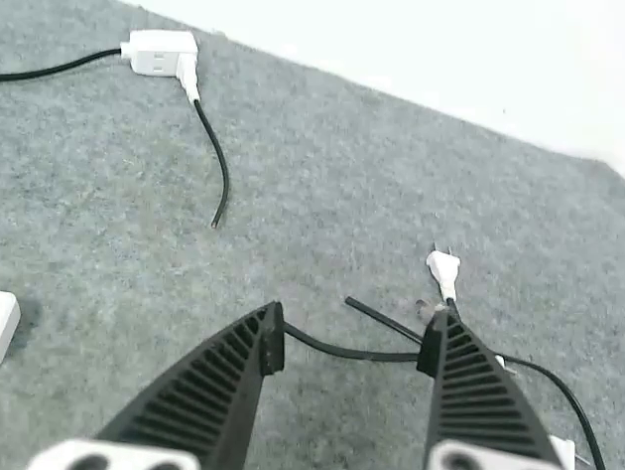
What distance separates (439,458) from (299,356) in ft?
0.61

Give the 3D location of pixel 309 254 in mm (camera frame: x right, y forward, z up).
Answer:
(-2, 298, -13)

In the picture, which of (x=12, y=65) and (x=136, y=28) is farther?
(x=136, y=28)

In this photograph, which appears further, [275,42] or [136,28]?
[275,42]

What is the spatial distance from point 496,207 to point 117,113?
0.32 m

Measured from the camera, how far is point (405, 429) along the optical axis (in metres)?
0.25

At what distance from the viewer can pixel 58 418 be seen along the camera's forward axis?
0.655 feet

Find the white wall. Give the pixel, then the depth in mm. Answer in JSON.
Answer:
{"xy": [441, 56], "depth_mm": 436}

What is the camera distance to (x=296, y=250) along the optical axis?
0.30 m

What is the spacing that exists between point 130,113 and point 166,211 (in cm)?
9.1

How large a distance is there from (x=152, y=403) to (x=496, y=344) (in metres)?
0.27

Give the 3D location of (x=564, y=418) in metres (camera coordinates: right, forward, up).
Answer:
(0.164, 0.289, -0.120)

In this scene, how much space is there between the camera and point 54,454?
71mm

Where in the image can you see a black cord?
(332, 349)

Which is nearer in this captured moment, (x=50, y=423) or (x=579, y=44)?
(x=50, y=423)

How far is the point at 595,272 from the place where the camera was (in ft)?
1.29

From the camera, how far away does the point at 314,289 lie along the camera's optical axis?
28.4 cm

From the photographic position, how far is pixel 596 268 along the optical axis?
1.301 ft

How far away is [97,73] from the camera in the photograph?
0.34 m
